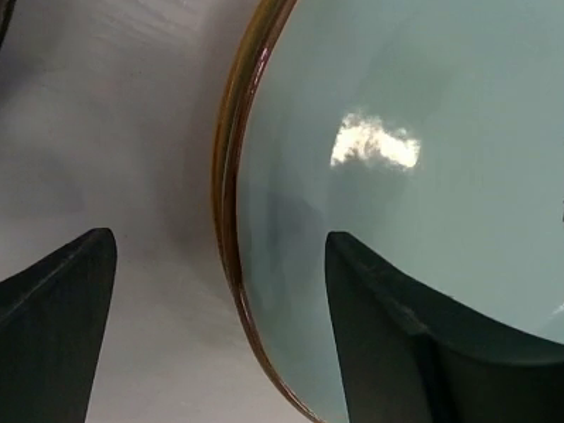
range to the desk at (147, 14) - 140 millimetres
camera-to-tan-rimmed mint plate at (458, 43) distance - 160 millimetres
farther item, the point at (77, 292) vs the point at (228, 292) - The point at (228, 292)
the point at (315, 323) z distance from camera - 167 millimetres
the point at (406, 304) observed depth - 94 millimetres
closer one (the point at (338, 371), the point at (229, 184)) - The point at (229, 184)
